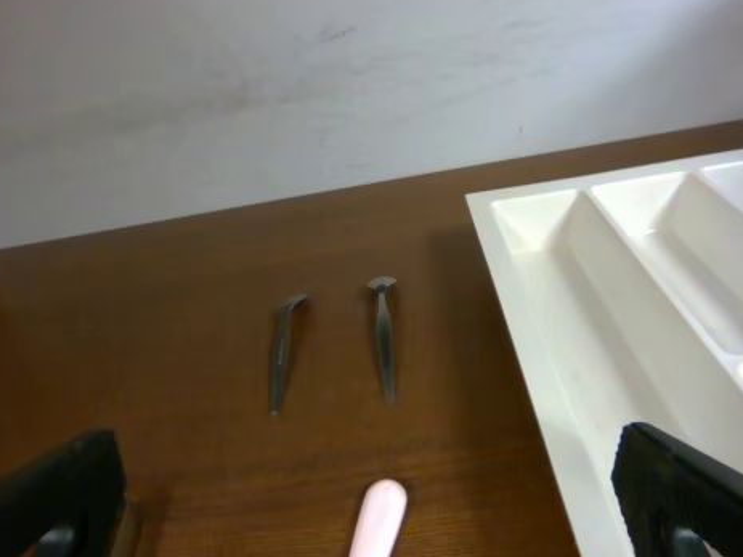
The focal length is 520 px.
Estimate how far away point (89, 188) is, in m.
0.62
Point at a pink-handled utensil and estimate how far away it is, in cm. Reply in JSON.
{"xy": [382, 509], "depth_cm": 25.6}
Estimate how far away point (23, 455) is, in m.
0.34
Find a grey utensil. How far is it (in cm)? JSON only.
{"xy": [280, 357], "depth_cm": 37.7}
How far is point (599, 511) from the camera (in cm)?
18.7
